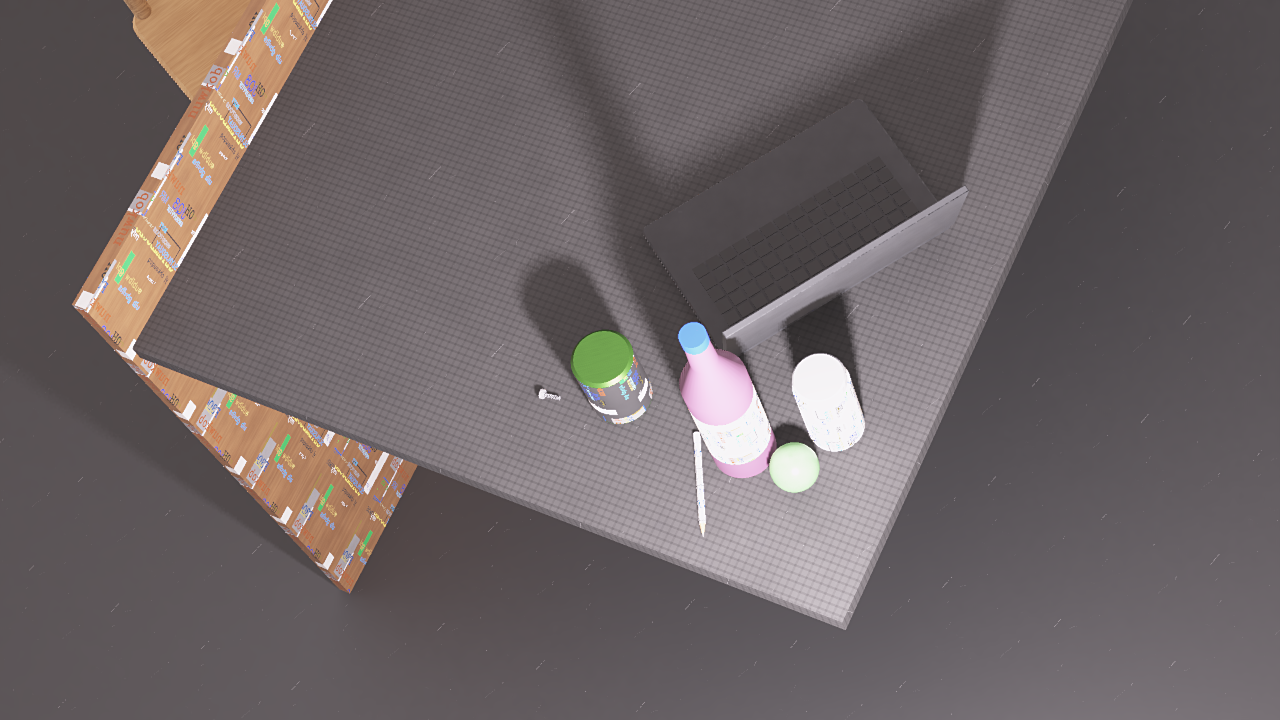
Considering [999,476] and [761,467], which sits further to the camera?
[999,476]

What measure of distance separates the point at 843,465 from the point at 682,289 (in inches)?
11.91

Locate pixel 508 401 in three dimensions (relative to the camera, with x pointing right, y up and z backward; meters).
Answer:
(-0.157, -0.049, -2.994)

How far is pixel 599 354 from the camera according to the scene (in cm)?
286.8

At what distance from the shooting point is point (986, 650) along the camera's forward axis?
3.65m

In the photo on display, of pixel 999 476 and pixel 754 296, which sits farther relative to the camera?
pixel 999 476

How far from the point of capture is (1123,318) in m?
3.82

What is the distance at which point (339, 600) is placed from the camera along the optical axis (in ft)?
12.82

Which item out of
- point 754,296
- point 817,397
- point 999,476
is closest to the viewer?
point 817,397

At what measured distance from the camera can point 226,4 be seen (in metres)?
3.87

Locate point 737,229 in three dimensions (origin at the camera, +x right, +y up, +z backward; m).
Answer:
(0.117, 0.157, -3.012)

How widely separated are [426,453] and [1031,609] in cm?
109.1

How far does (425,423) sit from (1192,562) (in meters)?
1.25

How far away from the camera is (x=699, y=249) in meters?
3.01

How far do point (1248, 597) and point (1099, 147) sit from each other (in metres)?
0.78

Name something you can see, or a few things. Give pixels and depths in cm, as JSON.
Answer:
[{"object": "jar", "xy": [827, 402], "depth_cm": 275.5}, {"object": "bottle", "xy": [724, 406], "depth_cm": 271.6}]

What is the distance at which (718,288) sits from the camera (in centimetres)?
298.2

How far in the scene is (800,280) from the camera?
116.64 inches
